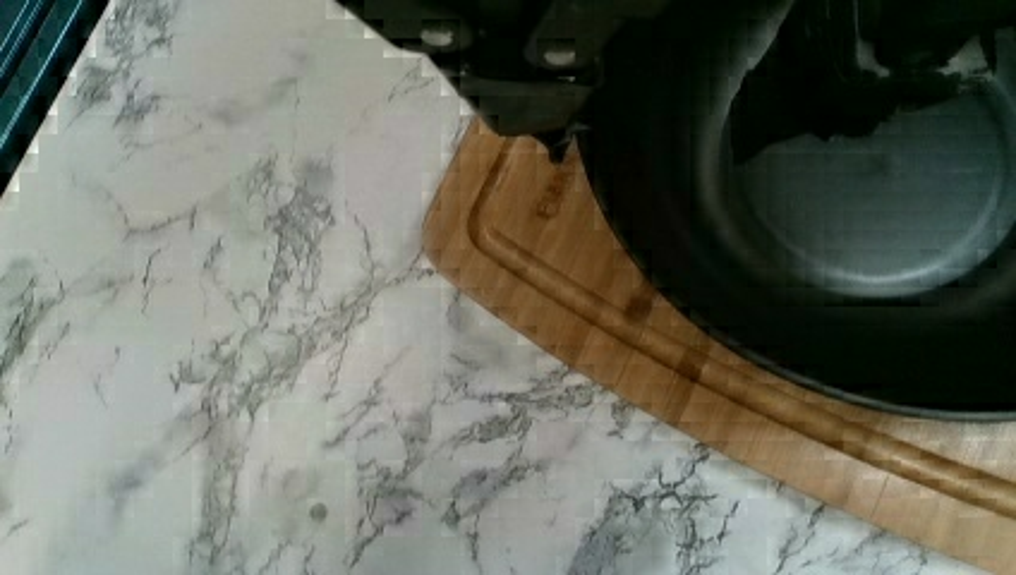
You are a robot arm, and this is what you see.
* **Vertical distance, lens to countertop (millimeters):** 256
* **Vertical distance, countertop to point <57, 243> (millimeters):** 0
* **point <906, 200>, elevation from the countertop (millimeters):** 20
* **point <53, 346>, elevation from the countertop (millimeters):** 0
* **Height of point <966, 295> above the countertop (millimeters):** 20
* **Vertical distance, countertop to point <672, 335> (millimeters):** 17
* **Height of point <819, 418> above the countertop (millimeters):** 17
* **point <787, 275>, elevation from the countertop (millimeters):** 23
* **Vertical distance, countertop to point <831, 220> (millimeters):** 22
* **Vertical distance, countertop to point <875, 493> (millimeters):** 18
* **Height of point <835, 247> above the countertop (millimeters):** 21
